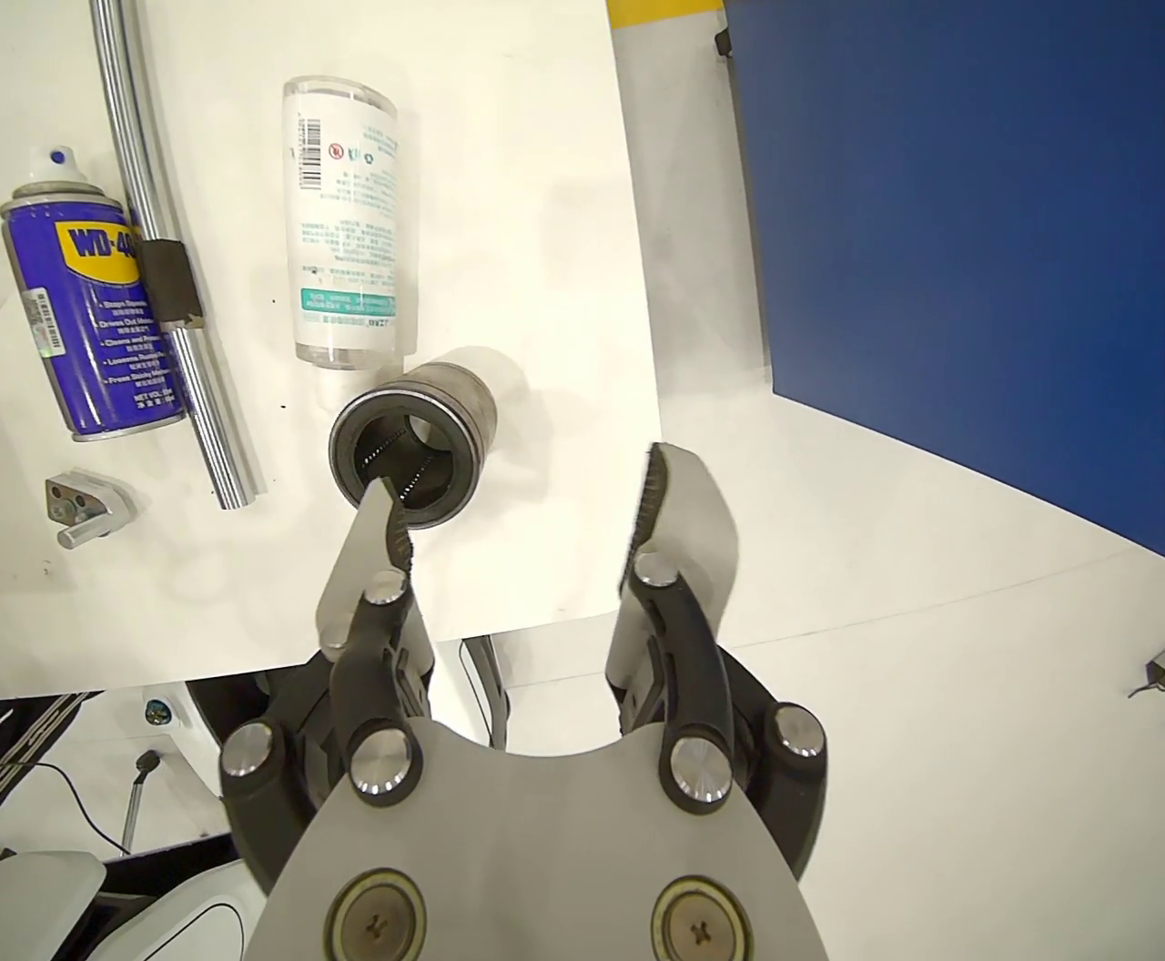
Q: If a pan meant to centre the can at 127,399 went the wrong way, which edge of the view would the can at 127,399 drift toward, right or left?
a: right
b: left
A: b
Q: Counting pixel columns from the left edge, does the can at 127,399 come before the middle column?
a: no
b: yes
A: b
Q: If the items were numbered upward starting from the bottom of the picture, which of the can at 127,399 or the white bottle at 338,125 gets the smaller number?
a: the white bottle
b: the can
A: b
Q: Which half of the photo would a careless crop have to discard to lose the white bottle at 338,125, left or right?
a: left
b: right
A: a
